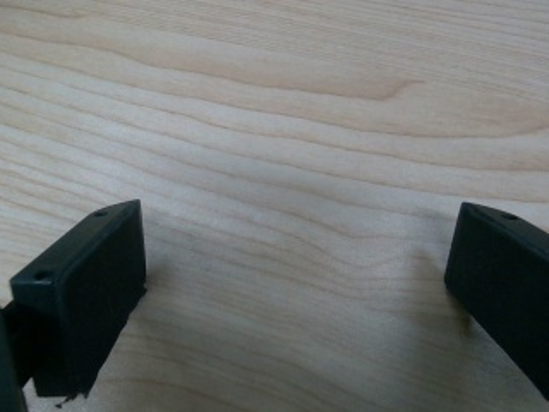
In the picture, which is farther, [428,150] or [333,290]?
[428,150]

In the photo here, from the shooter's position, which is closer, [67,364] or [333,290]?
[67,364]

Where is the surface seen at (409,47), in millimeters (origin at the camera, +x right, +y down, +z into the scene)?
(51, -61, 145)

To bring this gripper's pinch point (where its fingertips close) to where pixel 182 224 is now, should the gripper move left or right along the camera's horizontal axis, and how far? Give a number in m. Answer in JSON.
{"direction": "left", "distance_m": 0.031}

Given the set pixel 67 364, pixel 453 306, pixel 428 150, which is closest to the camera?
pixel 67 364

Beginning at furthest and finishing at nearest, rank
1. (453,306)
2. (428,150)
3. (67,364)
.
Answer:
(428,150) → (453,306) → (67,364)

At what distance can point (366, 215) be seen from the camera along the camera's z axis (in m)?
0.11

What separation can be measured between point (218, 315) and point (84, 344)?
1.50 inches

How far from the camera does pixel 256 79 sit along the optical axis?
0.14 m

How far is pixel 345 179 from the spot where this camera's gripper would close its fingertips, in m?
0.02

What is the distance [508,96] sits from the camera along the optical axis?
134 mm

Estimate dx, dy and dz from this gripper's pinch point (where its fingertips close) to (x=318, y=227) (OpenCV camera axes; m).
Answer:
(0.009, 0.000, -0.004)

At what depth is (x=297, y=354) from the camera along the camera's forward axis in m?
0.09

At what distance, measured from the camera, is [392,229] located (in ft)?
0.36

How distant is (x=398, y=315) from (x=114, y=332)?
0.07 meters

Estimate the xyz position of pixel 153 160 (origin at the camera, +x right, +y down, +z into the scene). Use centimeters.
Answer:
(-3.9, -1.5, 11.8)

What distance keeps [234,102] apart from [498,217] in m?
0.09

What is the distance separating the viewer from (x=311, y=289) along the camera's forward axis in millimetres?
100

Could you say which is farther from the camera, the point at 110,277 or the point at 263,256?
the point at 263,256

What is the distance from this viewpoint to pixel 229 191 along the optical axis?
0.11m

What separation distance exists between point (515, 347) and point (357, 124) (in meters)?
0.08

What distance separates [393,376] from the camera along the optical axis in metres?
0.09

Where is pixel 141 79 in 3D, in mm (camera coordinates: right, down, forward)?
(-49, -46, 134)

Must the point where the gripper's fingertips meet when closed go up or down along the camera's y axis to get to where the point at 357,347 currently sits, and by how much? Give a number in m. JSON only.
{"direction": "down", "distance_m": 0.029}

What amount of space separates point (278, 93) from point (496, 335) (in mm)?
96

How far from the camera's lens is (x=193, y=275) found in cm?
10.1

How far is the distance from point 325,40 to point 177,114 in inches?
2.56
